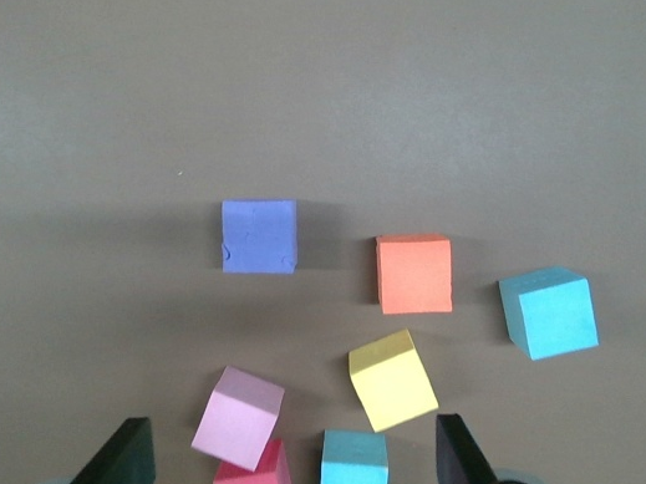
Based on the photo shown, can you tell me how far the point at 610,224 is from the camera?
44.7cm

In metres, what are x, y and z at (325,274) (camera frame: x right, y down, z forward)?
(0.003, 0.031, 0.467)

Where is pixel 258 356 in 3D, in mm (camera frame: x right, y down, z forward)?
(-65, 115, 481)

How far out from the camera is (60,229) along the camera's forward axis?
0.47 metres

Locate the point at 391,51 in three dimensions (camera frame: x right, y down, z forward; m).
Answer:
(0.062, -0.171, 0.433)

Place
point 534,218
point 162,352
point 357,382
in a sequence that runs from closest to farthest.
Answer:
1. point 357,382
2. point 534,218
3. point 162,352

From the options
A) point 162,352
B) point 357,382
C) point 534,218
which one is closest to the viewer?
point 357,382

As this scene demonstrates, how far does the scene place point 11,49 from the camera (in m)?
0.45

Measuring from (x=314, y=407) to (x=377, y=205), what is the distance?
21.3cm

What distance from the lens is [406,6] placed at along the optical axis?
42.7 centimetres

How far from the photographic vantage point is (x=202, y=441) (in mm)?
433

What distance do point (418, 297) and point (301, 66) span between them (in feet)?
0.76

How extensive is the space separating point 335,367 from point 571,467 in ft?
0.87

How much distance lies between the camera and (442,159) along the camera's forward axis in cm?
44.5

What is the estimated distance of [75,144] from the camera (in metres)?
0.46

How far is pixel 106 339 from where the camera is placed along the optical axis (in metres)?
0.48

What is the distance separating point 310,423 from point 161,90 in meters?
0.36

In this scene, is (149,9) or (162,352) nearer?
(149,9)

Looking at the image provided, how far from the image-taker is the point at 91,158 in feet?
1.50

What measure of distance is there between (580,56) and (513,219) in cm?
15.6

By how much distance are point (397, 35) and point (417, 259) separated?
20.2 cm

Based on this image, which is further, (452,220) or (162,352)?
(162,352)

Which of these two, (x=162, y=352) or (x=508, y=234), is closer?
(x=508, y=234)
